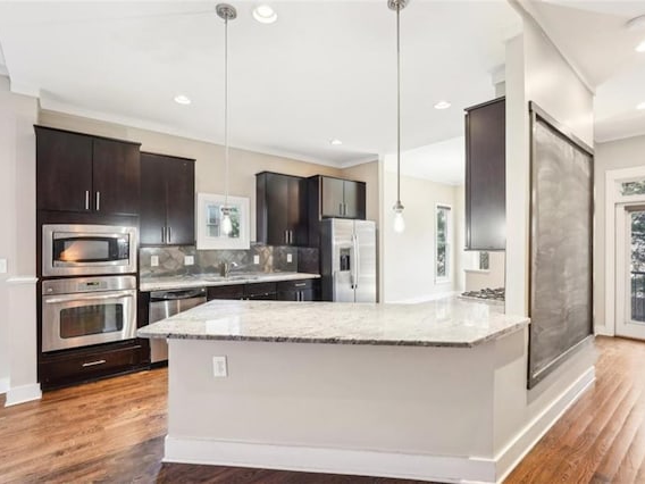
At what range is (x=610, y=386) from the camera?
3263 mm

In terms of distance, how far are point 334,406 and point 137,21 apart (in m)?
2.68

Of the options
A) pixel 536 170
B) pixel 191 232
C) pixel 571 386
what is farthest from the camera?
pixel 191 232

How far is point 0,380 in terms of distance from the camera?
319 cm

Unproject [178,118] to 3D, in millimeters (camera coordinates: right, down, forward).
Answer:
(-1638, -1405, 4064)

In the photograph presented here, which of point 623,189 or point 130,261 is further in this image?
point 623,189

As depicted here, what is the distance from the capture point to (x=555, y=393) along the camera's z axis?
8.88 ft

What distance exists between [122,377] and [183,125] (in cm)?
286

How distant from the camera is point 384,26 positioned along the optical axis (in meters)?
2.36

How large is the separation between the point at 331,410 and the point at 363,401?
20 cm

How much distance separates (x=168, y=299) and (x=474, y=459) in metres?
3.12

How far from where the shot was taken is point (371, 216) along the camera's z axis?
18.7ft

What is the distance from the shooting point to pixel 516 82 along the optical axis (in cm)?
229

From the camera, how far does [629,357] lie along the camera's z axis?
4.11 meters

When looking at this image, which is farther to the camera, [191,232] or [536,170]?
[191,232]

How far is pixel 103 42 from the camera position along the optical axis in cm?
254

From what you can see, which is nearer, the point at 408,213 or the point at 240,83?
the point at 240,83

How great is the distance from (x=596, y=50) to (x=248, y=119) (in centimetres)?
325

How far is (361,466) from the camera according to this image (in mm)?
1998

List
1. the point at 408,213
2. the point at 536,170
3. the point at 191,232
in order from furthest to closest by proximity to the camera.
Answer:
the point at 408,213, the point at 191,232, the point at 536,170

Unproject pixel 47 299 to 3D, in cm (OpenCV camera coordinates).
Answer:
(-245, 51, 318)

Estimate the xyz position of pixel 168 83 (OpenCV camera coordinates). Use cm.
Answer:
(-137, -141, 318)

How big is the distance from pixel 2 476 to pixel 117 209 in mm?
2229
